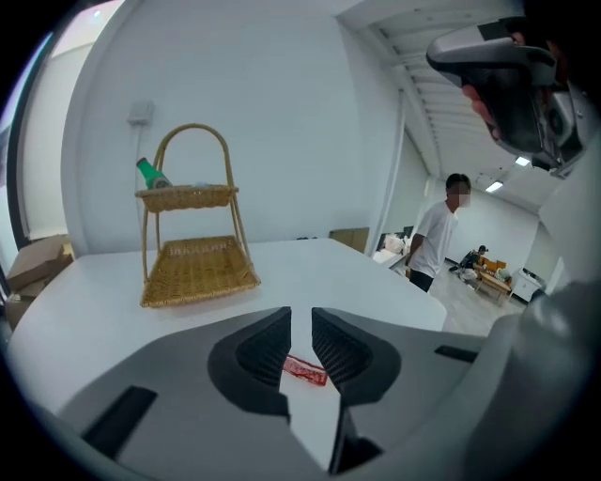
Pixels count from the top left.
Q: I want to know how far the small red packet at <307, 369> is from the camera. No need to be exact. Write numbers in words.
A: Fifteen centimetres
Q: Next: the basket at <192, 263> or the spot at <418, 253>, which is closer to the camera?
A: The basket at <192, 263>
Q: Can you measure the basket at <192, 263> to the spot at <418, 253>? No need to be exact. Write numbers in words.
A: One hundred fifty-four centimetres
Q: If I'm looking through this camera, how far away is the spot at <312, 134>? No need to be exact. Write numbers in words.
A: Sixty-six centimetres
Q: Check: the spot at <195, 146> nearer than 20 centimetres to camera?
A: Nope
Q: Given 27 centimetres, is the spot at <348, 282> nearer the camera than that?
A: Nope
